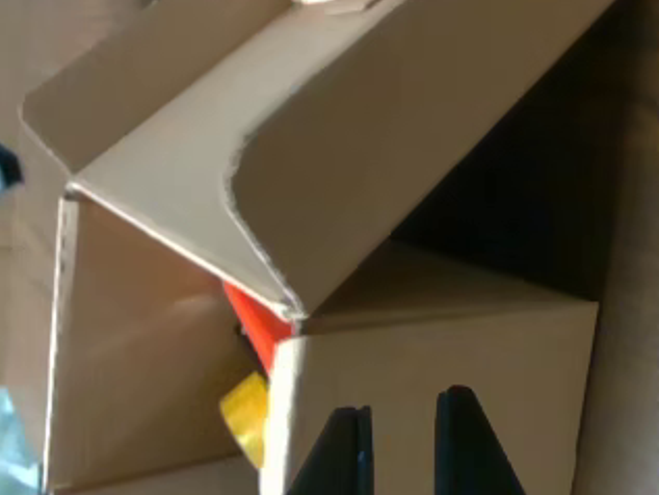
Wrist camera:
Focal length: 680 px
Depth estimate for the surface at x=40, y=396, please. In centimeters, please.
83.7
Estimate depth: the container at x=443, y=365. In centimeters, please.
15.4
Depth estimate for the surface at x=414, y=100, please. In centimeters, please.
13.0
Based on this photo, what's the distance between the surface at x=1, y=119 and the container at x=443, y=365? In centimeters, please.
95.9
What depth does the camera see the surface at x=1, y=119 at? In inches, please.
37.8
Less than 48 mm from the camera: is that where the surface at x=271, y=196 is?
no
